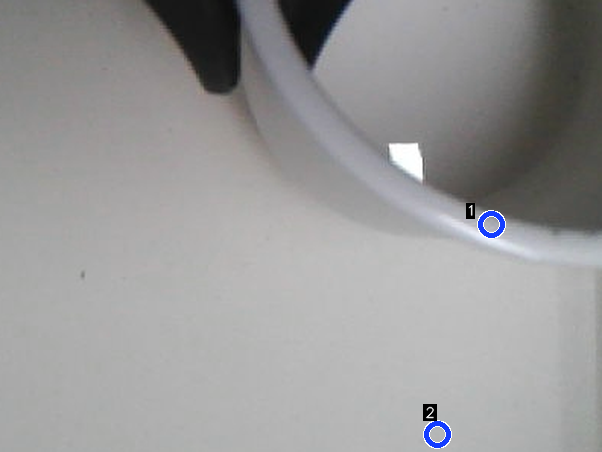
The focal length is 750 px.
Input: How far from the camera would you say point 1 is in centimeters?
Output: 9.9 cm
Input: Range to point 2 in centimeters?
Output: 21.6 cm
